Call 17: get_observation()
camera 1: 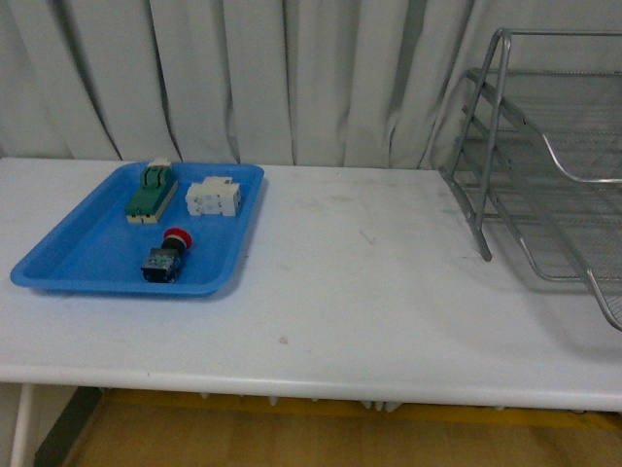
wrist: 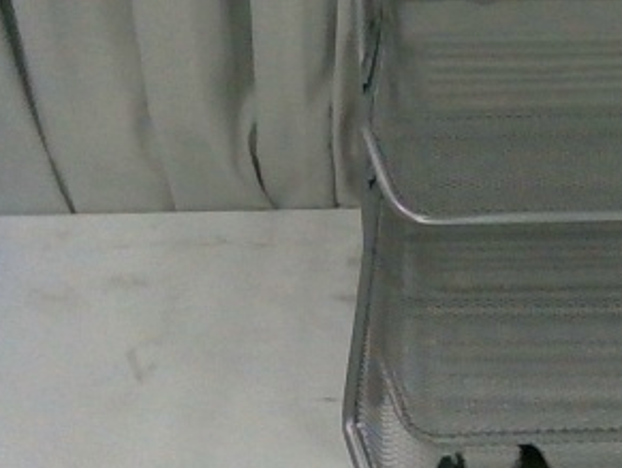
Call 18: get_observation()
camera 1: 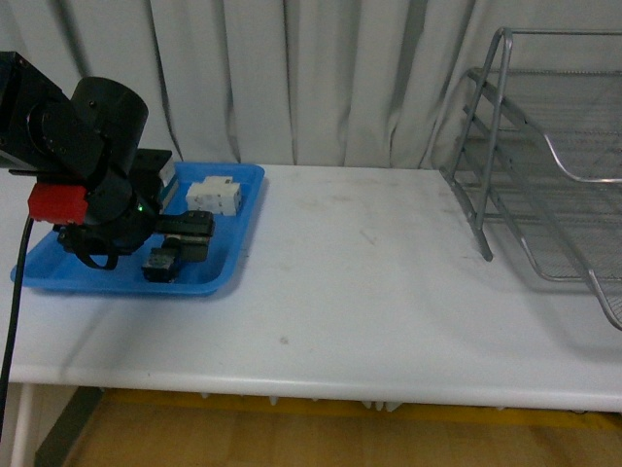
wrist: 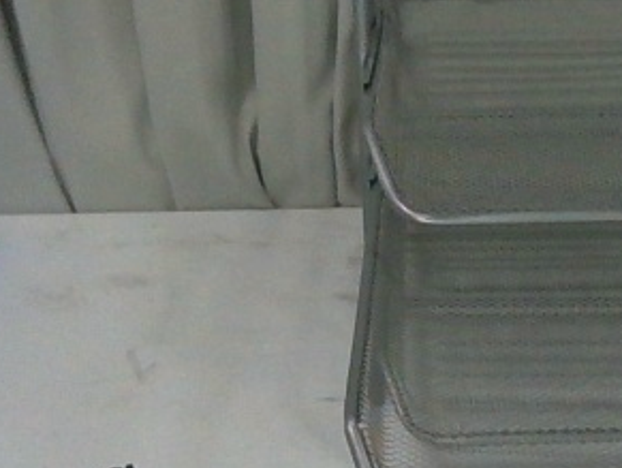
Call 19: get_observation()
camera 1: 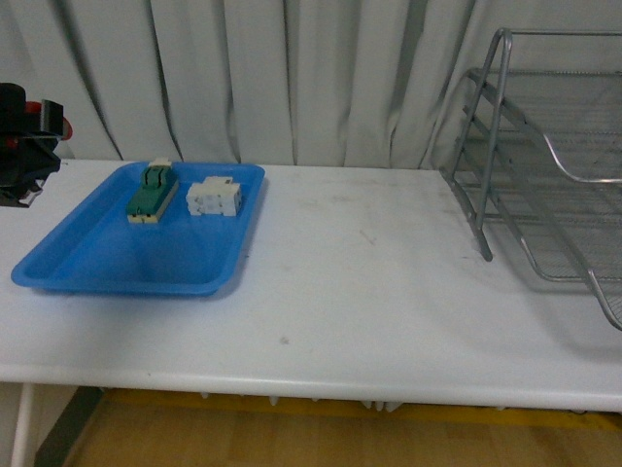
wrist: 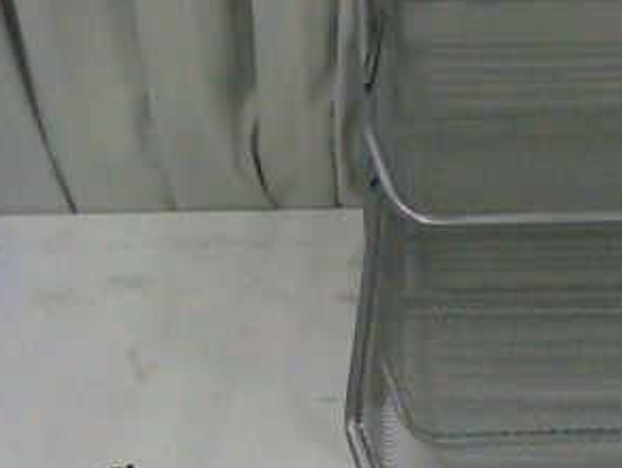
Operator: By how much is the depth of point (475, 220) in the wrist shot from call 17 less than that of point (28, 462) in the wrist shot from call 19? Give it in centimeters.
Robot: 12.0 centimetres
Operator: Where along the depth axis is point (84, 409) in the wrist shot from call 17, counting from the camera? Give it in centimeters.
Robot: 54.6 centimetres
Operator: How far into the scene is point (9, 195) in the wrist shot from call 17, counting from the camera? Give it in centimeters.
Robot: 77.9 centimetres
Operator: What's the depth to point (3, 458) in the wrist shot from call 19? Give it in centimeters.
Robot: 51.1 centimetres
